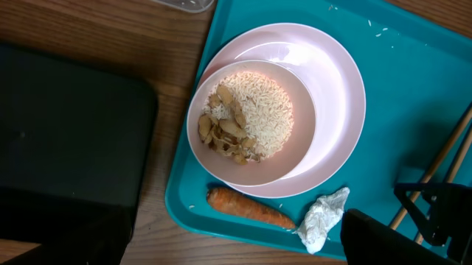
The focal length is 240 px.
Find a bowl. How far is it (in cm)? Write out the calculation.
Pixel: (254, 174)
Opposite edges: (186, 122), (315, 122)
Span in the image = 315 - 186 = 129 px
Physical span ~ 12.1 cm
Depth = focal length * physical span / span in the image = 240 * 12.1 / 129 = 22.5 cm
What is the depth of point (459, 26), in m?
0.275
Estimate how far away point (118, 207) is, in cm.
27.6
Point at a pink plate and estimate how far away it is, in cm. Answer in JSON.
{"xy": [290, 44], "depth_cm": 24.6}
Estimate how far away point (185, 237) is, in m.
0.302
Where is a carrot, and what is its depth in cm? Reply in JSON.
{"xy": [226, 201], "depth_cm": 26.4}
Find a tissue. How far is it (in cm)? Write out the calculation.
Pixel: (323, 216)
Opposite edges: (304, 244), (341, 188)
Span in the image = sqrt((341 - 304)**2 + (244 - 188)**2) = 67 px
Physical span ~ 8.4 cm
Depth = focal length * physical span / span in the image = 240 * 8.4 / 67 = 30.1 cm
